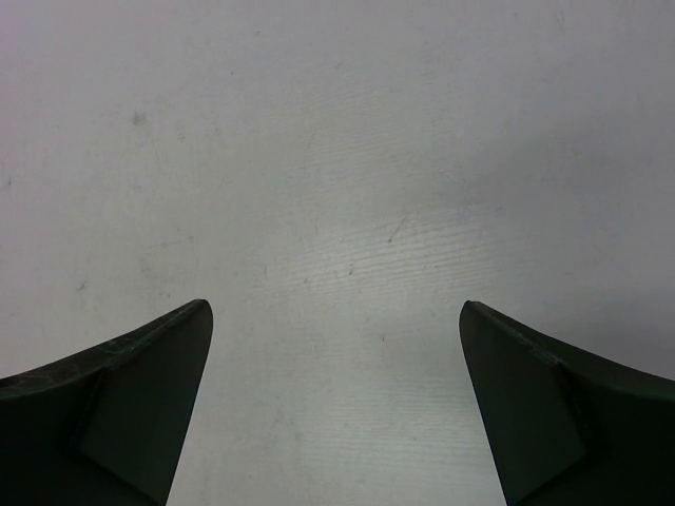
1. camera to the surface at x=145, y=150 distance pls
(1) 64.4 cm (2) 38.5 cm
2
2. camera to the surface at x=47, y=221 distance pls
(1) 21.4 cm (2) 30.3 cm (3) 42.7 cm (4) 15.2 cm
3
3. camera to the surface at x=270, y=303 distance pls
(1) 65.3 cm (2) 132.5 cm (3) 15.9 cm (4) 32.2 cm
4
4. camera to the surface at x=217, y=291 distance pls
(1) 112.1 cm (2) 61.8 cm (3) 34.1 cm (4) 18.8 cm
3
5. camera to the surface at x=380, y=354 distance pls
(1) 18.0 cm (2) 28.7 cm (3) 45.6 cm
2
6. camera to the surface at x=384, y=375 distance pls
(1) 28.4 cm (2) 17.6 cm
1
